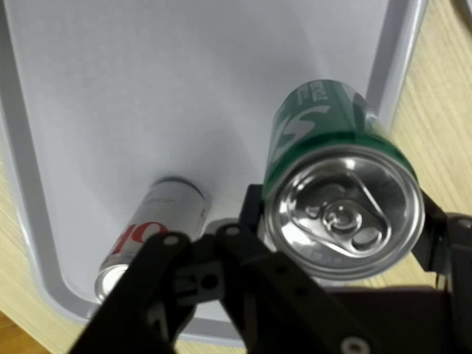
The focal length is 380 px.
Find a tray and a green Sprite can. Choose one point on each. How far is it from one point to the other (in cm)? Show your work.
Tray: at (142, 71), depth: about 28.6 cm
Green Sprite can: at (343, 200), depth: about 13.3 cm
Gap across the image: about 14.3 cm
Depth gap = 28.6 - 13.3 = 15.3 cm
Total distance = sqrt(gap across the image^2 + depth gap^2) = sqrt(14.3^2 + 15.3^2) = 20.9 cm
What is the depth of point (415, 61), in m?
0.27
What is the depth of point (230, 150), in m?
0.31
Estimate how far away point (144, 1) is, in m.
0.26
